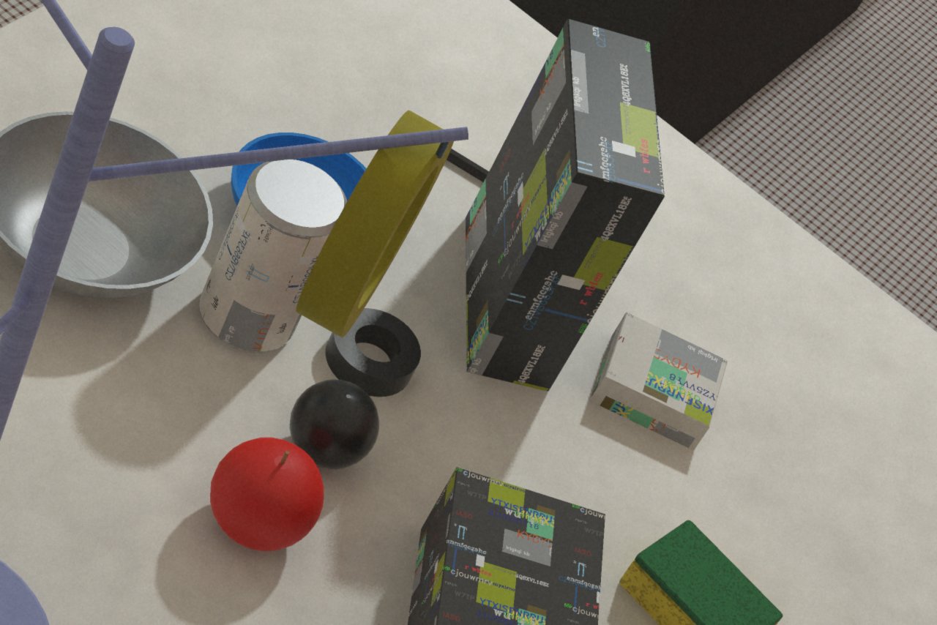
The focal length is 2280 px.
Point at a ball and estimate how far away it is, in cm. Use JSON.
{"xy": [334, 424], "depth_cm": 141.5}
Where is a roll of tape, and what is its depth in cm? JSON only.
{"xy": [371, 229], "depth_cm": 100.2}
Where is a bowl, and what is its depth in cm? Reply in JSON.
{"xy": [113, 216], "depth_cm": 152.8}
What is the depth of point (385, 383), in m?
1.502
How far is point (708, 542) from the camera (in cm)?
148.5
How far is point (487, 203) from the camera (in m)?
1.605
